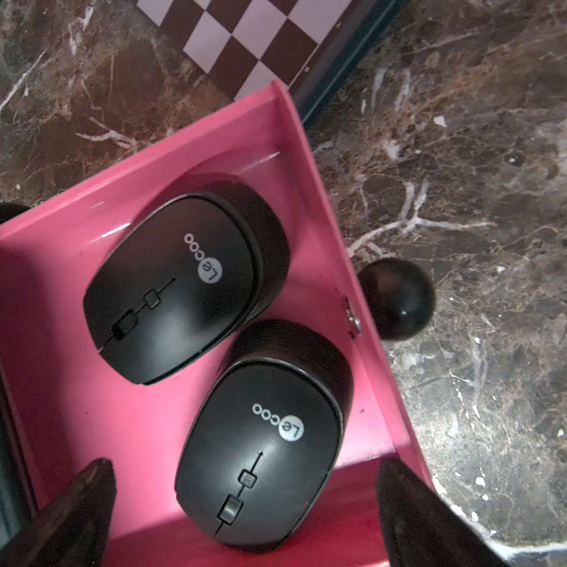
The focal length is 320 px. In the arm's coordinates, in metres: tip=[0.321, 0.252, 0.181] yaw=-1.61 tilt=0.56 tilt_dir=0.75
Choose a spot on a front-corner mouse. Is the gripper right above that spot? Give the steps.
Front-corner mouse: pixel (263, 441)
Going straight down, the gripper lands at: (275, 427)
Offset right in the picture: about -0.005 m
Offset up in the picture: about -0.006 m
Picture right, in the arm's axes = (cos(yaw), sin(yaw)) = (cos(-1.61), sin(-1.61)) = (-0.039, -0.999)
Picture up, in the arm's axes = (-sin(yaw), cos(yaw)) = (0.999, -0.039)
Move = offset right * picture right + offset up * picture up = -0.005 * (-0.039, -0.999) + (-0.006) * (0.999, -0.039) = (-0.006, 0.005) m
Goal = tip + move = (0.321, 0.252) + (-0.006, 0.005) = (0.315, 0.257) m
Length of the move = sqrt((-0.006)^2 + 0.005^2) = 0.008 m
Lined up (within 0.02 m)? 0.008 < 0.02, so yes
